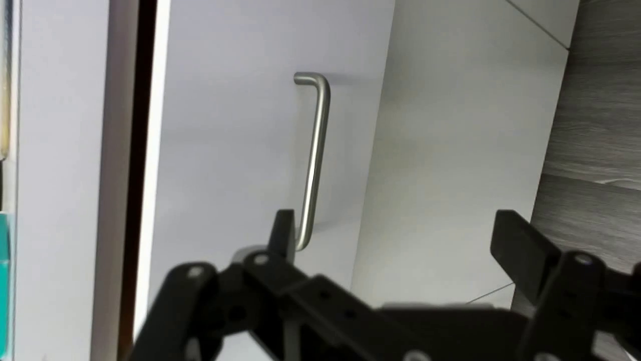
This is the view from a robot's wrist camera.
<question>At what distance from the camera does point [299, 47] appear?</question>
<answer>Roughly 8.8 inches</answer>
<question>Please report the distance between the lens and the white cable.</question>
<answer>Not in this picture</answer>
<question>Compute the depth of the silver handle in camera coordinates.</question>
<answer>Roughly 8.4 inches</answer>
